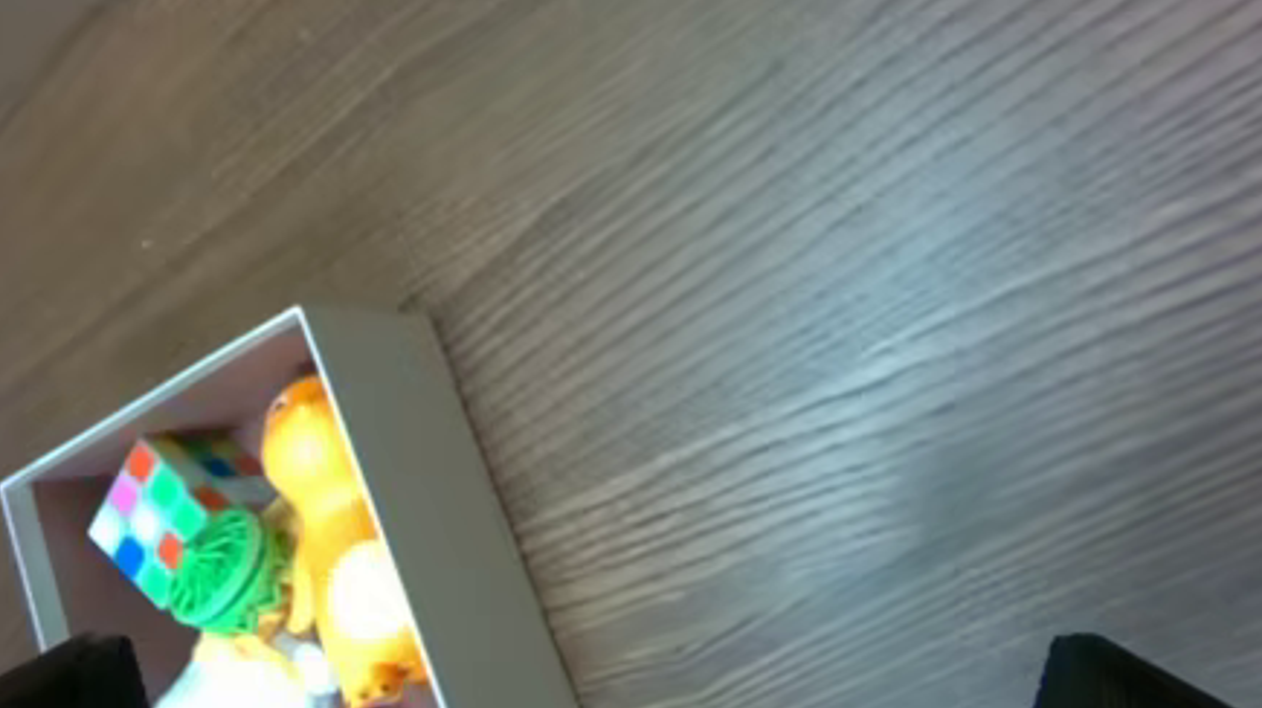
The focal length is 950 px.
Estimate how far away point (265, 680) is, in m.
0.40
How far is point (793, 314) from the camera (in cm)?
37.3
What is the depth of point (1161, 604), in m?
0.32
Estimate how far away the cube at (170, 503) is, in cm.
42.3
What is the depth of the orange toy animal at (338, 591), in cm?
38.6
